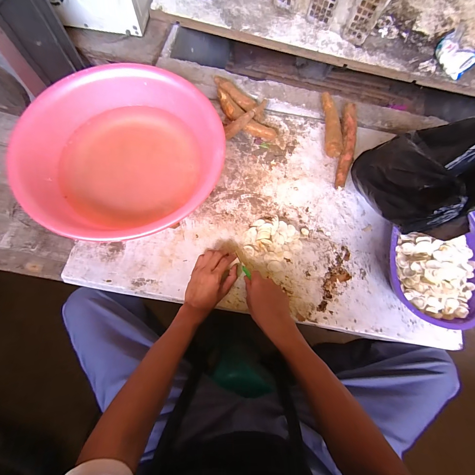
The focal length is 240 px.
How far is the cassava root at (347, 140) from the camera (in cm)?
64.2
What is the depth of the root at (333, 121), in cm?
66.1
